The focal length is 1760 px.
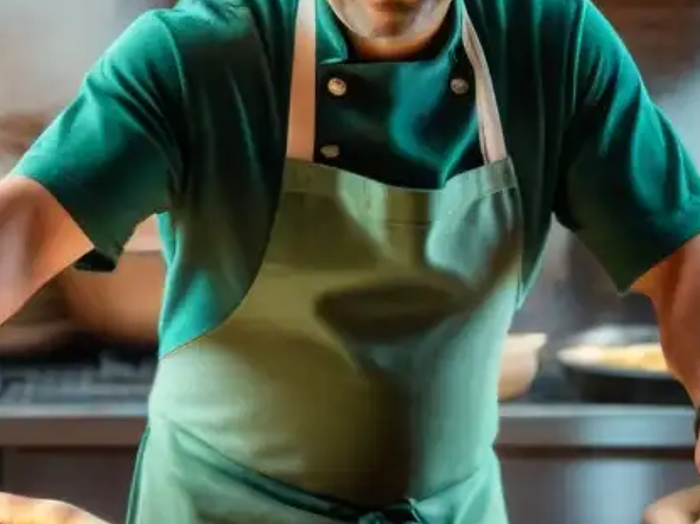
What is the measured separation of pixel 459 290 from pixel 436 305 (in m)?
0.04

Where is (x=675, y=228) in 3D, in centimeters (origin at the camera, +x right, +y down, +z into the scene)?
(42, -4, 229)

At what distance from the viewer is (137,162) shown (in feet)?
7.11

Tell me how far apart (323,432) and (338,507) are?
97mm

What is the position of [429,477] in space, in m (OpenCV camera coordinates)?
(0.10, 0.28, 2.31)

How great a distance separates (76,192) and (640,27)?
4.89 m

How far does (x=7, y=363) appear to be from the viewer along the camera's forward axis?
4.06 meters

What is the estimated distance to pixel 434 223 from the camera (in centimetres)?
225

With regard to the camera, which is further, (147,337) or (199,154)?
(147,337)

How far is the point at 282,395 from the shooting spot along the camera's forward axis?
7.51 feet

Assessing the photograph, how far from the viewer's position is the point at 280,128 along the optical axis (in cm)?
226

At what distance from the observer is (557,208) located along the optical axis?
7.86ft

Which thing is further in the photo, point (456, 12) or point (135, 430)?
point (135, 430)

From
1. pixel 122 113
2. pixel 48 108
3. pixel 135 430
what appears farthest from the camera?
pixel 48 108

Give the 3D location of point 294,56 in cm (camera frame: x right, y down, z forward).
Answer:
(-7, -27, 228)

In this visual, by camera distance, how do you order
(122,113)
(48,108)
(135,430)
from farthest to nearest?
(48,108)
(135,430)
(122,113)

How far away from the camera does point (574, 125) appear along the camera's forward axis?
2332mm

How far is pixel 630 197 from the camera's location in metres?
2.30

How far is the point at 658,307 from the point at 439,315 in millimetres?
287

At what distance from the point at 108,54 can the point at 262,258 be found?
13.0 inches

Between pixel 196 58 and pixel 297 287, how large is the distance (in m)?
0.32

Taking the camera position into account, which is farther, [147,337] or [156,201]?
[147,337]

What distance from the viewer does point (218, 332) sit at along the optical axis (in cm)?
232
